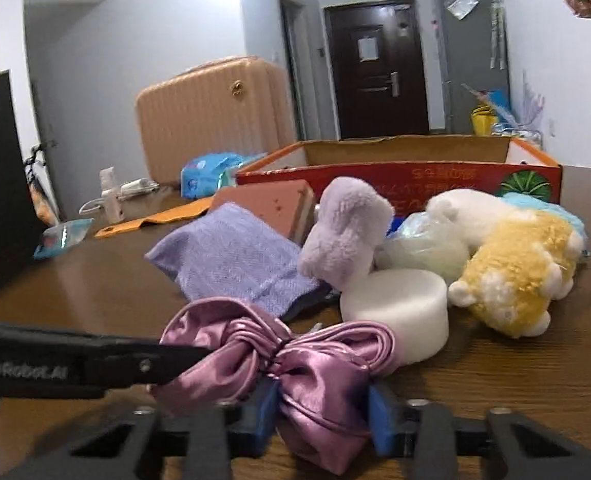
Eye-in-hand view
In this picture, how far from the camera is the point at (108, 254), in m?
Around 0.459m.
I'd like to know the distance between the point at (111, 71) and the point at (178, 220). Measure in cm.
Around 347.3cm, point to point.
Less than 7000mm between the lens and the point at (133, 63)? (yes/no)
yes
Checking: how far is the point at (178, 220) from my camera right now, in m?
Approximately 0.535m.
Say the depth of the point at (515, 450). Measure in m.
Looks like 0.059m.
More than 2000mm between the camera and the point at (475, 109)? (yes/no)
yes
